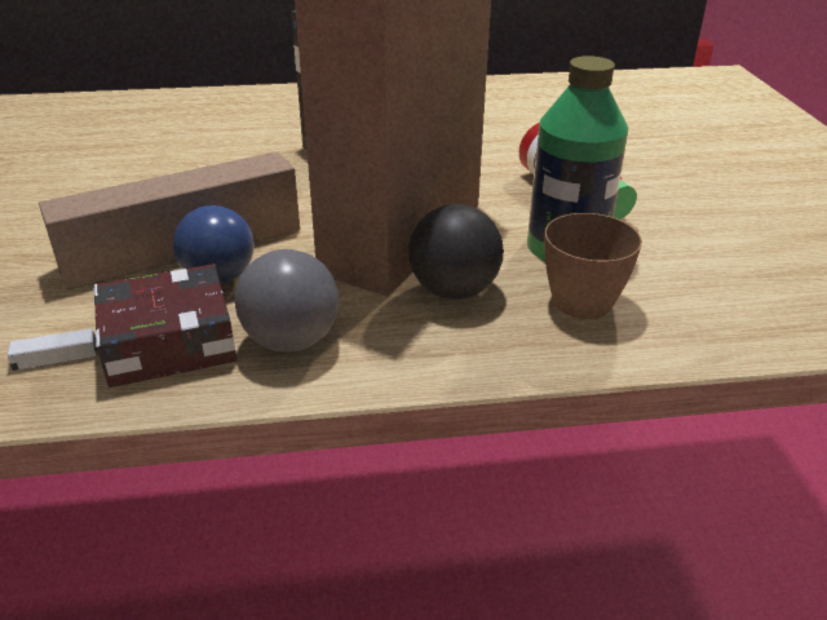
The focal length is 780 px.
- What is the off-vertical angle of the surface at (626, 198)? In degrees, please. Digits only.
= 0
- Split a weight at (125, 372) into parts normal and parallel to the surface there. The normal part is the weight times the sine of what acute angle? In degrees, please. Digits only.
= 0
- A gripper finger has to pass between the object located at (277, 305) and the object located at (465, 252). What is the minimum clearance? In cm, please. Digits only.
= 6
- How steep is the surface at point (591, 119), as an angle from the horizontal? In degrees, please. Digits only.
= 57
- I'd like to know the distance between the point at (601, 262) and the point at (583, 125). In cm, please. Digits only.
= 10
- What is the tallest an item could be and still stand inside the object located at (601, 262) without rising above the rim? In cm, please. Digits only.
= 5
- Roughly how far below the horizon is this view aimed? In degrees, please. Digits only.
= 36
